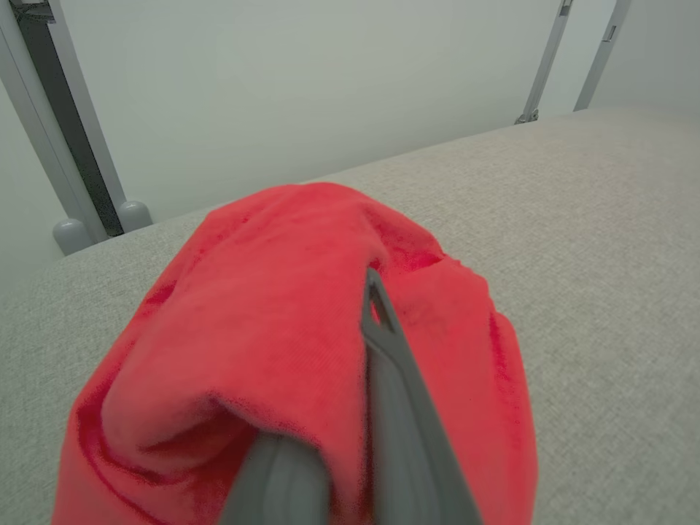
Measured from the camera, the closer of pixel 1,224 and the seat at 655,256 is the seat at 655,256.
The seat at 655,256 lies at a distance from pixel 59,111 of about 23.5 in.
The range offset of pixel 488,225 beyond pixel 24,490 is 5.1 in.
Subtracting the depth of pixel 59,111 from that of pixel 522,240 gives -5.8 in.
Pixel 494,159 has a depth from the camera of 14.6 in.
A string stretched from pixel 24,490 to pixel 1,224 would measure 16.8 in.
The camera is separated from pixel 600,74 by 32.5 in.
